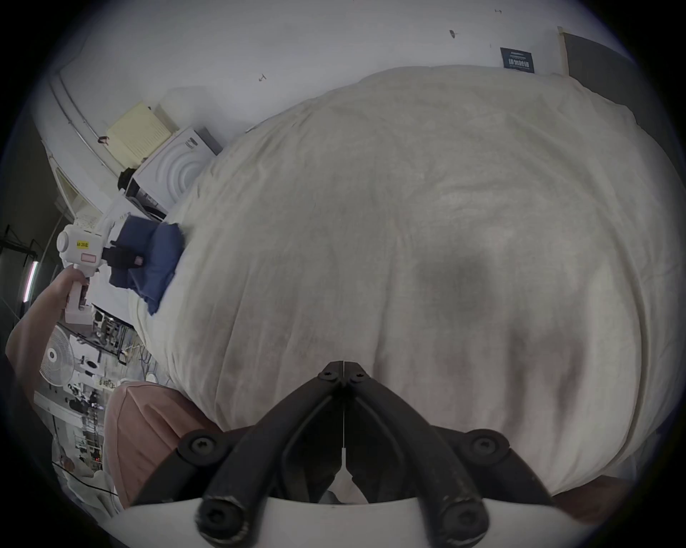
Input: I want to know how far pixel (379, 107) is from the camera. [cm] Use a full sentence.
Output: The z-distance from the camera to pixel (379, 107) is 29.7 cm.
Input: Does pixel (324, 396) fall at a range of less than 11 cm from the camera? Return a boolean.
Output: True
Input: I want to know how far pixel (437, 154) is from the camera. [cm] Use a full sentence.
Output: Seen from the camera, pixel (437, 154) lies at a depth of 17.8 cm.
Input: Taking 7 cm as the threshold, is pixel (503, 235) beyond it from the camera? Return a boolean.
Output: True
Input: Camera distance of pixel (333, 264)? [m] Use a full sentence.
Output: From the lens, pixel (333, 264) is about 0.161 m away.
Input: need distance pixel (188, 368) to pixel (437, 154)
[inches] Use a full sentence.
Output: The distance separating pixel (188, 368) and pixel (437, 154) is roughly 14.6 in.
